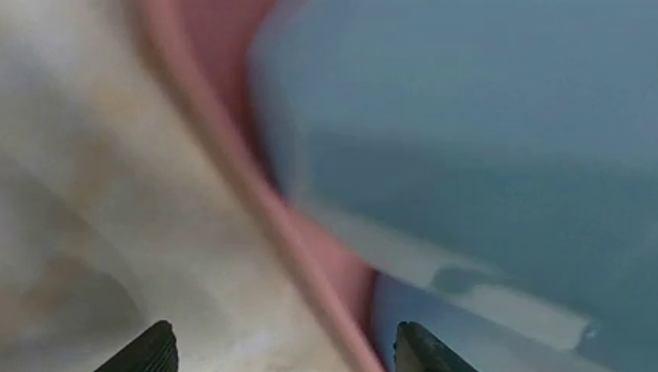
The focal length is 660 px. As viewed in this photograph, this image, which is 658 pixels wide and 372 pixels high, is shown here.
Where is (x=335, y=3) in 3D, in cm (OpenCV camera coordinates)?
(0.1, -3.8, 14.3)

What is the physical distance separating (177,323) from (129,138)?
1.85 inches

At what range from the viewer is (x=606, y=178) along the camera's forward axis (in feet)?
0.332

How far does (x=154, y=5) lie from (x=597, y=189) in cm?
9.0

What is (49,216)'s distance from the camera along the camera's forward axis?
12.8 cm

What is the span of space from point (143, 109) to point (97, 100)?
0.035 ft

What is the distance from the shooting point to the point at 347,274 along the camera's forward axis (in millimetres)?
195

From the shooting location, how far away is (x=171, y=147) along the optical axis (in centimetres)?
14.5

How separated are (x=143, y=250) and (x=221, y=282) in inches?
0.99

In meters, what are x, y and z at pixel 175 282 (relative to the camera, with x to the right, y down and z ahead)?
(-0.036, 0.023, 0.153)

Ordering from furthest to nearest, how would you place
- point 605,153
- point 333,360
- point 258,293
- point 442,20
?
1. point 333,360
2. point 258,293
3. point 442,20
4. point 605,153

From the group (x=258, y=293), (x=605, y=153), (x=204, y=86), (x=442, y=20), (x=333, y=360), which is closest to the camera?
(x=605, y=153)

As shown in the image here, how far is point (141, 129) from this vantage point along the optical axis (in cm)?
13.9

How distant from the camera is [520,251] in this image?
11.4cm

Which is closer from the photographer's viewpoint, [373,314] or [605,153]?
[605,153]

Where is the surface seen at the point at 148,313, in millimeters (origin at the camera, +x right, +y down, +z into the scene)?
(-42, 29, 149)

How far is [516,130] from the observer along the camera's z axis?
4.36 inches

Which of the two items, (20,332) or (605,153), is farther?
(20,332)

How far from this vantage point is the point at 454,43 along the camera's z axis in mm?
121

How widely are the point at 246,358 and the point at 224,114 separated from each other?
6.7cm

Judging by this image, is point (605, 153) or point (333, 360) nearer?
point (605, 153)

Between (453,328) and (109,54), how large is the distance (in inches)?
4.33

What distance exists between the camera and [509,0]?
0.383 feet
